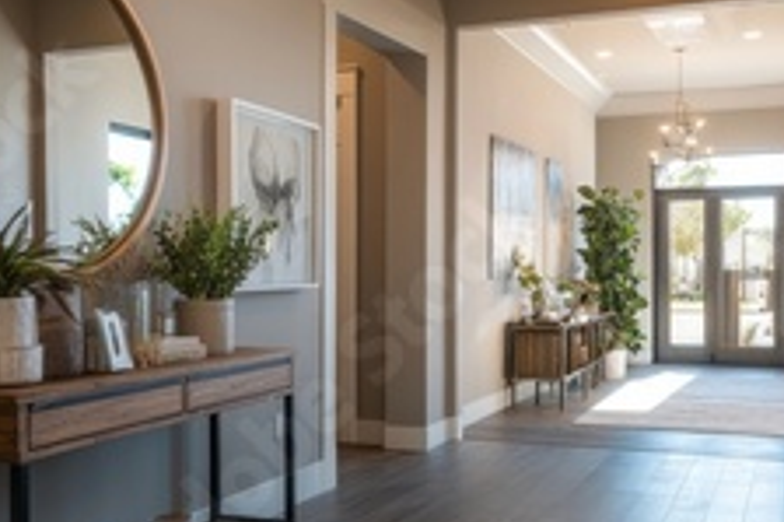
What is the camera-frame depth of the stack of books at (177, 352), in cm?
352.9
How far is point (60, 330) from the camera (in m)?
3.074
